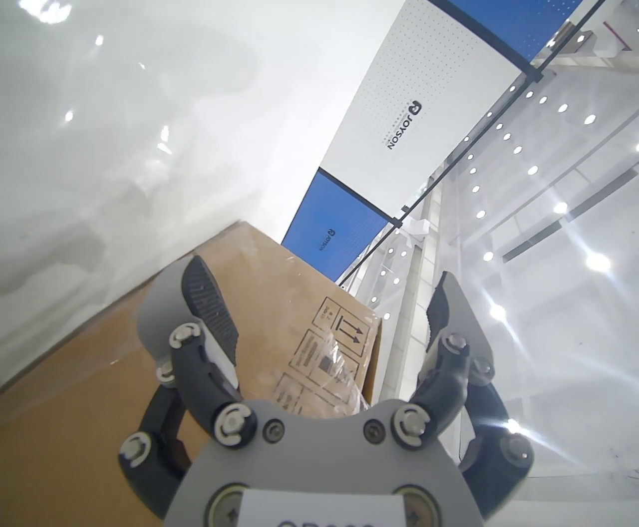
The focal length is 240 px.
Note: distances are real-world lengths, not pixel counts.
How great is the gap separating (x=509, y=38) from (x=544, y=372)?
16.314 ft

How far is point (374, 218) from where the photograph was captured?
2499mm

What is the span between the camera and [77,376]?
0.104 m

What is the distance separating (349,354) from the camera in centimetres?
18.5

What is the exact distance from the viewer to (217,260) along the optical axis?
7.20 inches

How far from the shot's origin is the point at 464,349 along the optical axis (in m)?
0.080

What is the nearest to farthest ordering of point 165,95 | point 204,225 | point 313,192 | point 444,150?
point 165,95 → point 204,225 → point 444,150 → point 313,192

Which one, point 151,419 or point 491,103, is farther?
point 491,103

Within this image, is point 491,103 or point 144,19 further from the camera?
point 491,103

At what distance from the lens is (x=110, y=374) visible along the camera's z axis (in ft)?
0.363

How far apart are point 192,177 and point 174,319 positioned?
83mm

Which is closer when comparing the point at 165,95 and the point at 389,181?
the point at 165,95

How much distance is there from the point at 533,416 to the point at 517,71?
5.082 m

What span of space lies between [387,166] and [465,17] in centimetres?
109.4

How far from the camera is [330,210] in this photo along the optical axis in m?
2.632

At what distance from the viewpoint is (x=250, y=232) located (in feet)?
0.715

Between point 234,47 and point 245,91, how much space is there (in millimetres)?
25

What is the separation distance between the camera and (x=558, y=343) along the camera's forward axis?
3.855 m

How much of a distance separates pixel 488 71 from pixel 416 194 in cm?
99.8

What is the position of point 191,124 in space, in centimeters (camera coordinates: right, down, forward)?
(-6.0, -6.3, 10.4)

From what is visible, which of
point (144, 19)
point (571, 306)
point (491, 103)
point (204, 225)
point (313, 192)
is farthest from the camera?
point (571, 306)

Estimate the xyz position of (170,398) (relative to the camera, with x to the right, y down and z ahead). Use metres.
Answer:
(-0.052, 0.046, 0.078)

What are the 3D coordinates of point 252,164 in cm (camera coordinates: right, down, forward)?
(-5.5, -7.5, 17.9)
